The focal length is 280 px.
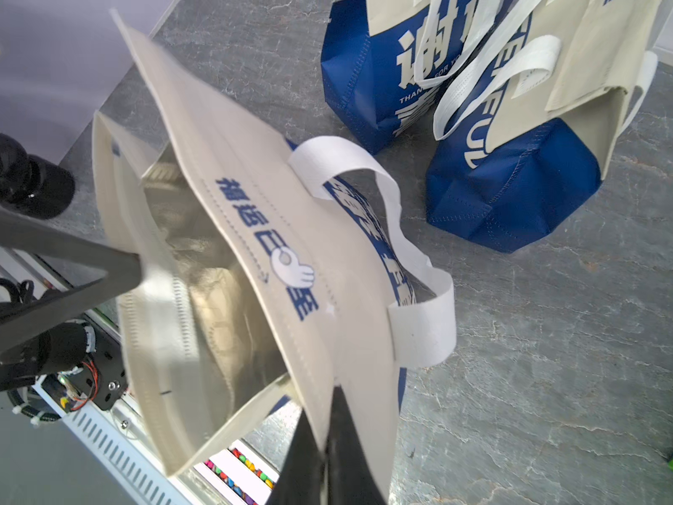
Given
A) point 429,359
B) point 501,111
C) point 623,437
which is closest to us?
point 429,359

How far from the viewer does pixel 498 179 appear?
280 mm

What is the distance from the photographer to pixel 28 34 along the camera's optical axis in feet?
1.329

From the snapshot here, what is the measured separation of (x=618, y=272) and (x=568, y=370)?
13.1cm

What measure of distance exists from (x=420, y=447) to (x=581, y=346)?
219mm

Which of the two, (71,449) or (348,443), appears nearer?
(348,443)

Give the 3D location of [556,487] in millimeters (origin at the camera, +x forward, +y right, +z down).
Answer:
(327, 238, 238)

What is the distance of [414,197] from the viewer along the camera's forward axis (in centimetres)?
40.6

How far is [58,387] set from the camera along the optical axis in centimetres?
37.6

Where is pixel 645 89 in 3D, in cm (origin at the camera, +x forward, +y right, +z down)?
(16.2, 16.8, -8.3)

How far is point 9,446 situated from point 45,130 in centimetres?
46.0

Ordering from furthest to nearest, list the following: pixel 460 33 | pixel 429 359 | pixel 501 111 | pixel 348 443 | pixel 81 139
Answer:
pixel 81 139, pixel 460 33, pixel 501 111, pixel 429 359, pixel 348 443

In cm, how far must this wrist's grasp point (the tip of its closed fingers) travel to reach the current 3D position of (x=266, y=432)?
32.3

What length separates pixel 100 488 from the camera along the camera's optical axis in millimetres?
361

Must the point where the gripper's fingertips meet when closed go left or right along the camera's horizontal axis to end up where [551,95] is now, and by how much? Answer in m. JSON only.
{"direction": "right", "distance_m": 0.131}

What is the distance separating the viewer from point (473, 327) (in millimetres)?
365

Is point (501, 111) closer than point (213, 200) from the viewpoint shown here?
No

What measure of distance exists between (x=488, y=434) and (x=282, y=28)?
646 mm

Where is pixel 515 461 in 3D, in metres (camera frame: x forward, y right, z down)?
(0.334, 0.199, 0.219)

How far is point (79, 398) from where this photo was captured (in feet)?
1.238

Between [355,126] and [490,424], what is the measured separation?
383 millimetres

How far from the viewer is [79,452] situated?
0.372 m

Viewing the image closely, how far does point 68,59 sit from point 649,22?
71.2 cm

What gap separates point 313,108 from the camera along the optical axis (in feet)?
1.475

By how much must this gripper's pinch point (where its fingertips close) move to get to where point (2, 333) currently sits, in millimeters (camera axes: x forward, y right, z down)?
(0, -117, -21)

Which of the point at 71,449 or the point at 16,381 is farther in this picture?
the point at 71,449

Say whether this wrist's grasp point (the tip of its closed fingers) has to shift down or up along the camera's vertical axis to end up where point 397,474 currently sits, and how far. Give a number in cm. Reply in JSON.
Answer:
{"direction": "down", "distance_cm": 19.2}
